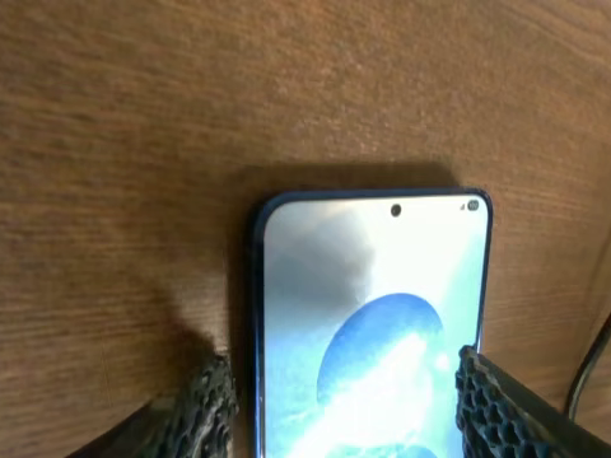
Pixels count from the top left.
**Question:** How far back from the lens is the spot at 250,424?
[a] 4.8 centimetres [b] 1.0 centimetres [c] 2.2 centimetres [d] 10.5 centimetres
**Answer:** d

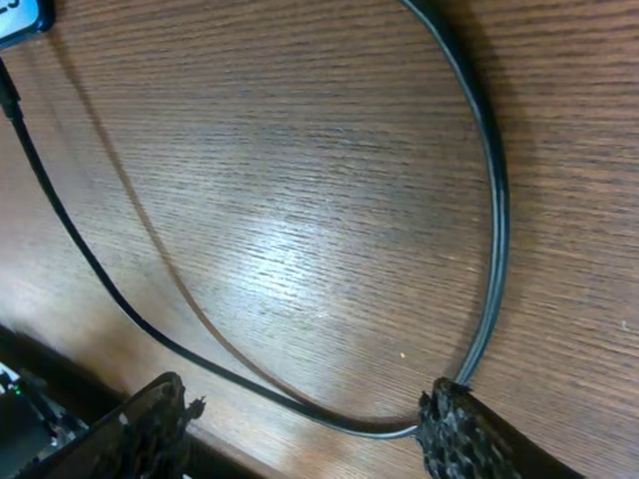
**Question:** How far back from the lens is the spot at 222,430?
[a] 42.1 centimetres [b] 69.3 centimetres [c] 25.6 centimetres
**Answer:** c

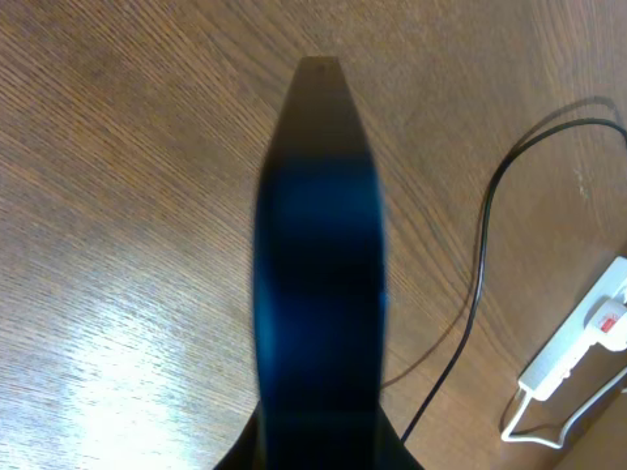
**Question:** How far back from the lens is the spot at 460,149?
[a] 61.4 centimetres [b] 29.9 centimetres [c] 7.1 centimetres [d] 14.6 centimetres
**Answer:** b

